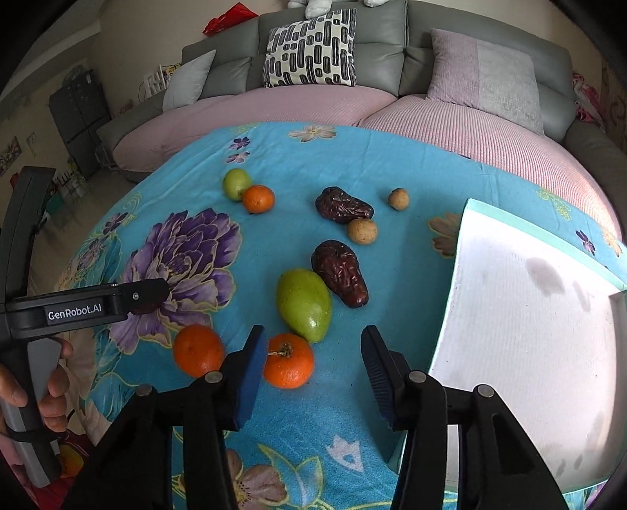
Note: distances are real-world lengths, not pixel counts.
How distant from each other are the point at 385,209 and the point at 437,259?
0.077m

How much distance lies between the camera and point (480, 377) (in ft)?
0.400

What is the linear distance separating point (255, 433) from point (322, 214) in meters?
0.191

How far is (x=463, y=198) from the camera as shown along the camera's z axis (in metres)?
0.235

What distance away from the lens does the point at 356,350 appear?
0.502 ft

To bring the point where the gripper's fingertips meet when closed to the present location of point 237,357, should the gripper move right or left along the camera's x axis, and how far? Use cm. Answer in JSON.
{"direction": "left", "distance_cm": 3.1}

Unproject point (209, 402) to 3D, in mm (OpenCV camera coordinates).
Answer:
(-33, 42, 63)

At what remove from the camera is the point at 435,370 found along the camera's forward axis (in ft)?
0.437

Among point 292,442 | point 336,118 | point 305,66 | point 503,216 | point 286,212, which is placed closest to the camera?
point 292,442

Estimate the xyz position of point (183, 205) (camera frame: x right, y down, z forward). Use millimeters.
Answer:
(-174, -86, 283)

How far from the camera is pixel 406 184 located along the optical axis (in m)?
0.256

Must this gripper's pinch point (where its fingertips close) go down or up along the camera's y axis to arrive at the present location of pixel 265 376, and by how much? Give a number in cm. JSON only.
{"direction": "down", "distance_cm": 2.9}

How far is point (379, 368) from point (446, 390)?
0.095ft

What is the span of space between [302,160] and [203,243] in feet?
0.595

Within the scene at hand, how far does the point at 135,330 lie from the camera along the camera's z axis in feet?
0.578

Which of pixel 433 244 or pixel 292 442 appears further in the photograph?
pixel 433 244

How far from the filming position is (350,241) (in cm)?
21.3

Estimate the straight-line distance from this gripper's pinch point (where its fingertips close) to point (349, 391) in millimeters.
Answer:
46

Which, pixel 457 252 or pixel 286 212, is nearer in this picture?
pixel 457 252

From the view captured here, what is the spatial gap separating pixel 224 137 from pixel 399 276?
439mm

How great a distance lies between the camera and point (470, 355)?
0.133 meters

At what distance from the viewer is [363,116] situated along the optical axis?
0.527 meters

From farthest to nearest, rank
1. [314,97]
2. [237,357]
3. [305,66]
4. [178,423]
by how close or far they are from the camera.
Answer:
[305,66], [314,97], [237,357], [178,423]

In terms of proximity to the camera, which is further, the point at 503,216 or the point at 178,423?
the point at 503,216

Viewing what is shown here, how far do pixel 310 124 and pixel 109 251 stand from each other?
40.6 cm

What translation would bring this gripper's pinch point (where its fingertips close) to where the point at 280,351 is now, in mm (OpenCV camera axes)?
(-20, 11, 4)

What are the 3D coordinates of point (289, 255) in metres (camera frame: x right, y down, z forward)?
(-0.020, -0.013, 0.210)
